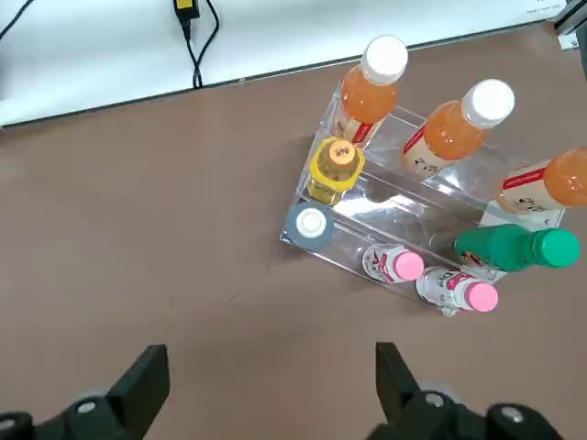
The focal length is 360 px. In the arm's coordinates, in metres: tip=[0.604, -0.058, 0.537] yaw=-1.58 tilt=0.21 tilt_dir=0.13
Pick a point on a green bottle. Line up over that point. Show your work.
Green bottle: pixel (508, 247)
Where the gripper would land: (300, 275)
Gap right in the image ≈ 0.273 m
Gap up in the image ≈ 0.046 m
Image right, in the arm's axes = (cos(yaw), sin(yaw)) = (cos(-1.58), sin(-1.58)) = (-0.009, -1.000)
Image up, in the arm's axes = (-sin(yaw), cos(yaw)) = (1.000, -0.009)
Move = gap right × image right + gap up × image up = 0.273 × (-0.009, -1.000) + 0.046 × (1.000, -0.009) = (0.044, -0.273) m
Target = tip + move = (0.604, -0.058) + (0.044, -0.273) = (0.648, -0.331) m
Distance to move = √(0.044² + (-0.273)²) = 0.277 m
Lined up before moving (within 0.02 m)? 0.277 ≥ 0.02, so no
